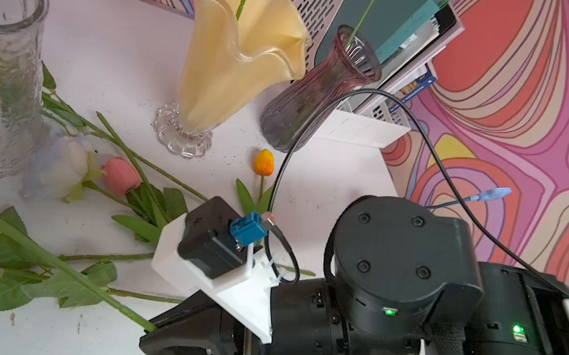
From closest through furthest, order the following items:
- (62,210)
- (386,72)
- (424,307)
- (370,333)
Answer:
(424,307) → (370,333) → (62,210) → (386,72)

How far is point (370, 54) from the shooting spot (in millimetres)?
519

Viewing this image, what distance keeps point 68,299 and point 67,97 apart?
244mm

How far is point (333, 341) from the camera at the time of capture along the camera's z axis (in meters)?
0.203

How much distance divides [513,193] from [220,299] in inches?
29.19

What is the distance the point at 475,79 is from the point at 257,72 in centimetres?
65.6

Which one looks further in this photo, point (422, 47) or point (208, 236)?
point (422, 47)

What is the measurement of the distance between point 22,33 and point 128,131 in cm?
23.1

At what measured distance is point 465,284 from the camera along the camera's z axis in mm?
144

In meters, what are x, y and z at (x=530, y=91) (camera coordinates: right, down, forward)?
(0.513, -0.166, 0.684)

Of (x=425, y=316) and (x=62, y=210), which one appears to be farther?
(x=62, y=210)

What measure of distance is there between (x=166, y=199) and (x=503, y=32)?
0.788 m

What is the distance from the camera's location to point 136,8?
0.536 meters

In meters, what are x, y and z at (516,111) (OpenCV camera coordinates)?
(0.496, -0.130, 0.699)

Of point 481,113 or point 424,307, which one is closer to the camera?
point 424,307

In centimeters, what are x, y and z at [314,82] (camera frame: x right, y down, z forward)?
(4.8, -14.6, 52.4)

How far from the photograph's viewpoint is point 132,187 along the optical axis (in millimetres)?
370

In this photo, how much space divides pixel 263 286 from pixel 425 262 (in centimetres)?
9.3

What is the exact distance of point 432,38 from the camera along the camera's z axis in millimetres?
548

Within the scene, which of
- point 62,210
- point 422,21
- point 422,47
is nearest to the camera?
point 62,210

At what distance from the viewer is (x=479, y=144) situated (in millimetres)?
746

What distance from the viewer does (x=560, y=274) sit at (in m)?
0.627

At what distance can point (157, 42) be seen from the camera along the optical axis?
53.2 cm
